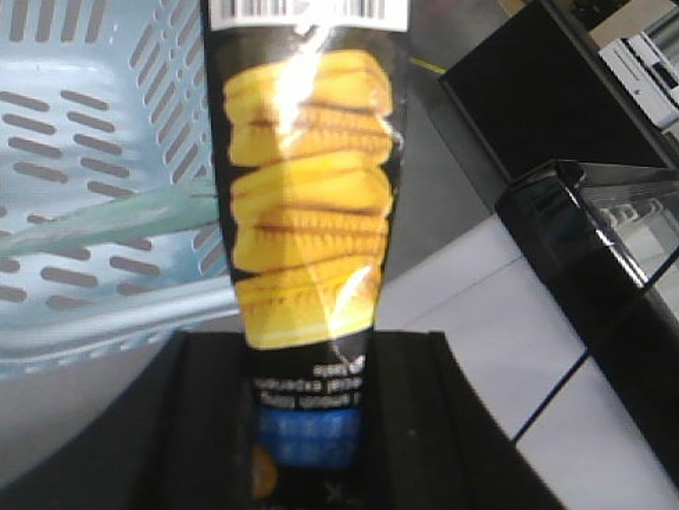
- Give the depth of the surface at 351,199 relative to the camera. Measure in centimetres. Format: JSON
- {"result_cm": 9}
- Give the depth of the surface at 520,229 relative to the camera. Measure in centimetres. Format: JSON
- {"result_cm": 72}
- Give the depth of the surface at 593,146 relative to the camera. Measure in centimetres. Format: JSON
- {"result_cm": 211}
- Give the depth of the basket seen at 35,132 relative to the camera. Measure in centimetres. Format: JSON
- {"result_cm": 45}
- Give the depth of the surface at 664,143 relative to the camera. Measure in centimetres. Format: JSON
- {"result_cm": 211}
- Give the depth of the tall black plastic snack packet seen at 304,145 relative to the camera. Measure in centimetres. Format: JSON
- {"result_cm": 9}
